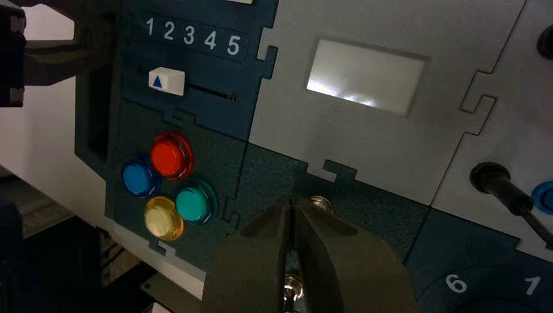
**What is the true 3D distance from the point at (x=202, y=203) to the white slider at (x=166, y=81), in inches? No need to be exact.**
3

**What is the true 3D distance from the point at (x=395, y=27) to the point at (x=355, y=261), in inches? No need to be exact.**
4

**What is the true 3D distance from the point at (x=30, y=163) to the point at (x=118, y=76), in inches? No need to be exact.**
12

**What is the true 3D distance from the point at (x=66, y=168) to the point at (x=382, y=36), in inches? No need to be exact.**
16

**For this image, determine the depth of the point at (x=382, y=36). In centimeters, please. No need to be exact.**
13

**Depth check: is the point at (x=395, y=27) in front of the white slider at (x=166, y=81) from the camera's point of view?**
yes

